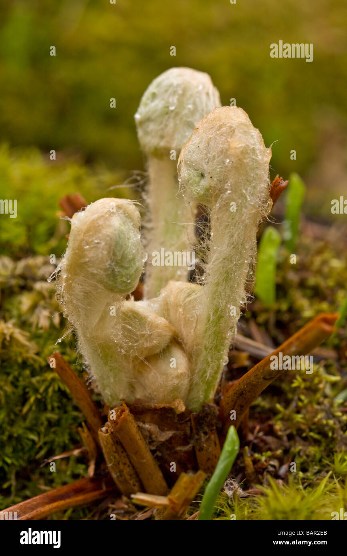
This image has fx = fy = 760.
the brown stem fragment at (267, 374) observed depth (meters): 0.14
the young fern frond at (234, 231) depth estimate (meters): 0.14
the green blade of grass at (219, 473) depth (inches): 5
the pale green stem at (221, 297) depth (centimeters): 15
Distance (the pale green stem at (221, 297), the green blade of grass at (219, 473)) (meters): 0.03
